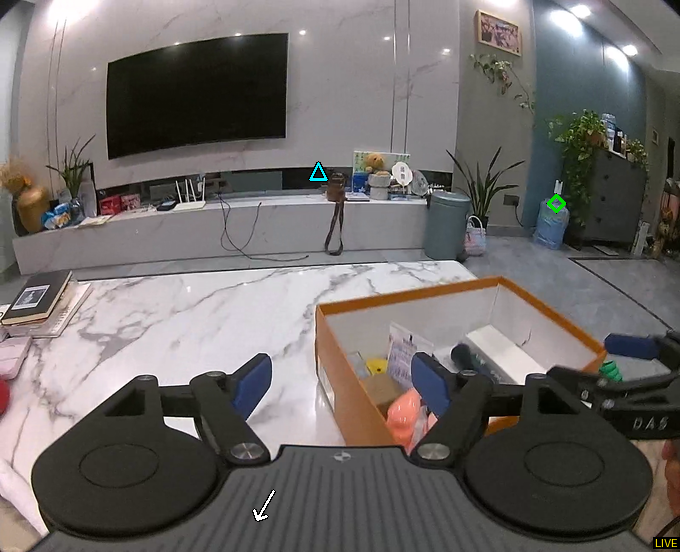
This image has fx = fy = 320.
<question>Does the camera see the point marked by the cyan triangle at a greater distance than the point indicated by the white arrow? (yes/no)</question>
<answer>yes</answer>
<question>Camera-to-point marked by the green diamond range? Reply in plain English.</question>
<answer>About 2.01 m from the camera.</answer>
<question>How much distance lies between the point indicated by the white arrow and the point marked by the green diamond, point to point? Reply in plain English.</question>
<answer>Around 2.67 m.</answer>
